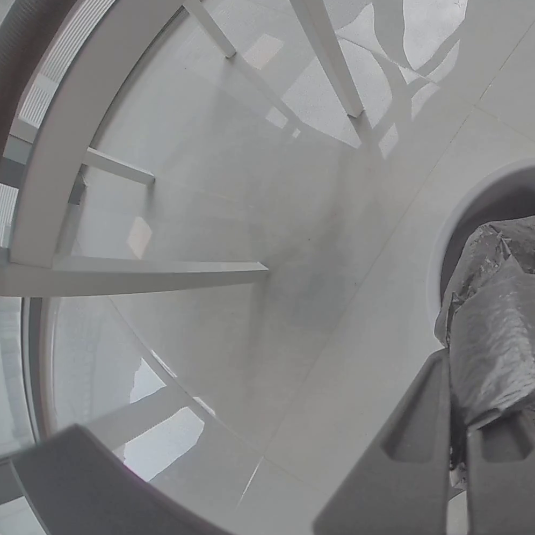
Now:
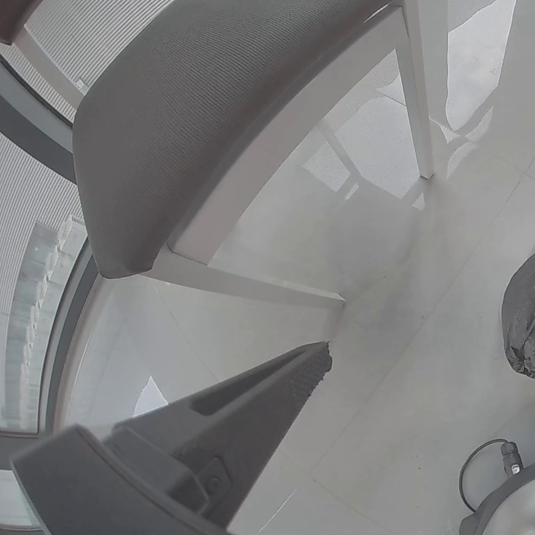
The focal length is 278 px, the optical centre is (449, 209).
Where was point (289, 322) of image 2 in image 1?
[216, 297]
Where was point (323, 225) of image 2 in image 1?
[241, 183]
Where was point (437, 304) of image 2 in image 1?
[371, 267]
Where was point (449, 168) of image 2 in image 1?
[384, 105]
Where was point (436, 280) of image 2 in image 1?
[369, 240]
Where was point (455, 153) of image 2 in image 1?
[391, 86]
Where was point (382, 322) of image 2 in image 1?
[311, 291]
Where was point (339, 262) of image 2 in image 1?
[260, 225]
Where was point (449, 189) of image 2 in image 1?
[383, 129]
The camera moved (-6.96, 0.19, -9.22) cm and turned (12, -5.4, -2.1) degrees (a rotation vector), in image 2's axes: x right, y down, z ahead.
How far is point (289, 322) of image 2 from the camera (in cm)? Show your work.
Same point in image 1: (216, 297)
Lens distortion: too large to triangulate
Depth by eye: about 49.3 cm
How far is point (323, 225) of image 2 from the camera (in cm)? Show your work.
Same point in image 1: (241, 183)
Lens distortion: too large to triangulate
Depth by eye: about 56.9 cm
